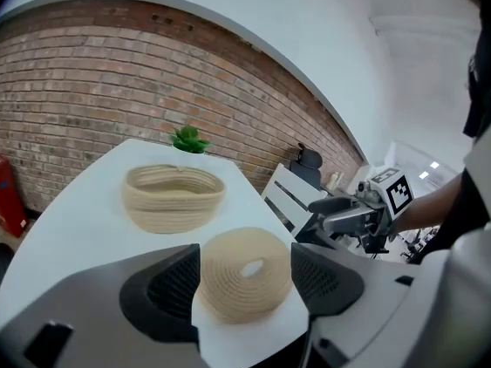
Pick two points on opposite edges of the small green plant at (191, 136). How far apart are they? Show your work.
Real size ~ 8.1 cm
Opposite edges: (184, 151), (196, 128)
Size in the image = sqrt((196 - 184)**2 + (151 - 128)**2) = 26 px
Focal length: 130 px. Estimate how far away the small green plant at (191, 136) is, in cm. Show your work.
Distance = focal length * real size / size in the image = 130 * 8.1 / 26 = 40.5 cm
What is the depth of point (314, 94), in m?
0.835
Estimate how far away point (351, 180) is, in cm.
217.2
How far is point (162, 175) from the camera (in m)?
0.279
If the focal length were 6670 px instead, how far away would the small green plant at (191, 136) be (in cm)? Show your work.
Distance = focal length * real size / size in the image = 6670 * 8.1 / 26 = 2078.0 cm
